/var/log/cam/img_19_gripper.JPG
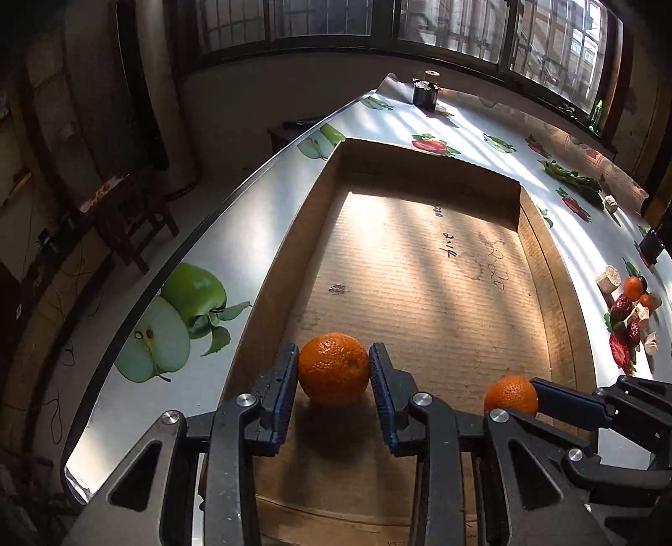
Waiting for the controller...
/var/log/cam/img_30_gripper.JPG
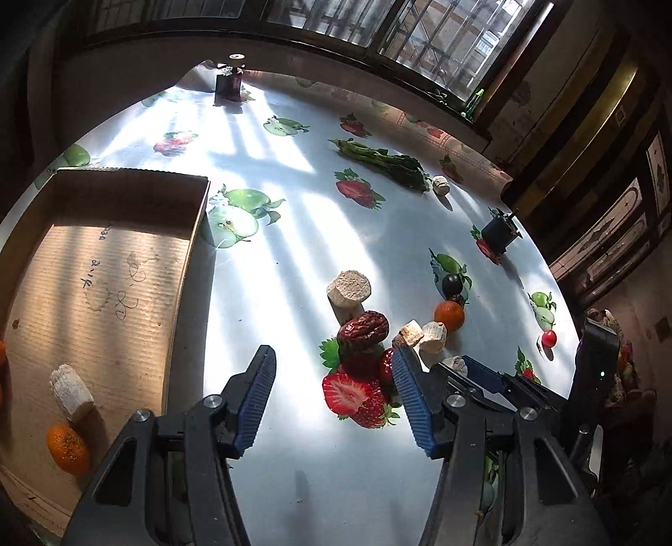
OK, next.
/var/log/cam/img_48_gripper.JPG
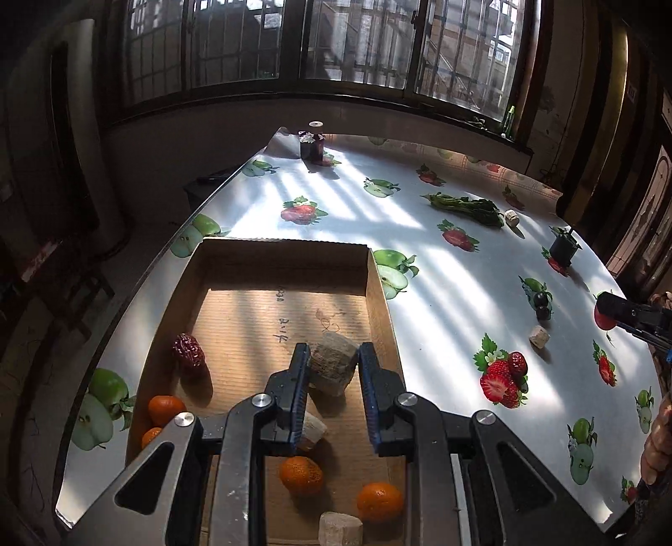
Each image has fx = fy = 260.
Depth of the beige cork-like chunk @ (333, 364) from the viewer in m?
about 0.110m

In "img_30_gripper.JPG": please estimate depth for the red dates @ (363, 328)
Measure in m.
about 0.188m

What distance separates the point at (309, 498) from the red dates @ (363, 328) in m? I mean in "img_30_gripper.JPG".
about 0.130m

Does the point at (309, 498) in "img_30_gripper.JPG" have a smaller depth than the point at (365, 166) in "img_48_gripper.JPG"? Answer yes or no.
yes

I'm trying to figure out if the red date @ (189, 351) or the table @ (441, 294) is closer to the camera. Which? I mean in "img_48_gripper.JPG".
the red date

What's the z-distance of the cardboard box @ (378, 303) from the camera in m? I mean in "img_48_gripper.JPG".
about 0.250m

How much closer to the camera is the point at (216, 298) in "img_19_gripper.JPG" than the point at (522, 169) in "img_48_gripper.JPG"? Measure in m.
0.928m

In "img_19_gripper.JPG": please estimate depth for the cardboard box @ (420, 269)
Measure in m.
about 0.178m

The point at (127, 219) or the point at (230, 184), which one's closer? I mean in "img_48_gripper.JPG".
the point at (230, 184)

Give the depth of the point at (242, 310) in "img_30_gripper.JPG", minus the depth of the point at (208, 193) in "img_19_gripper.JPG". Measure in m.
-1.321m

